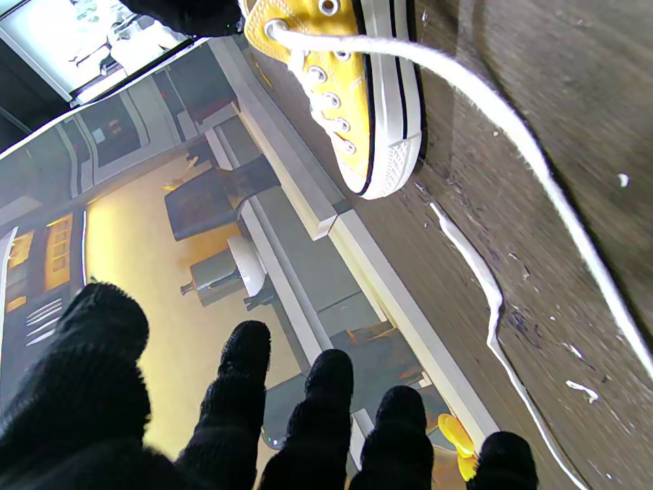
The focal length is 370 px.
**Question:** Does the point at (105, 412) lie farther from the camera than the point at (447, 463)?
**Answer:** No

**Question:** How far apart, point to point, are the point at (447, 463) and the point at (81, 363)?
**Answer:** 47.0 centimeters

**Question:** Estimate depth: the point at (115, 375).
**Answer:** 6.0 centimeters

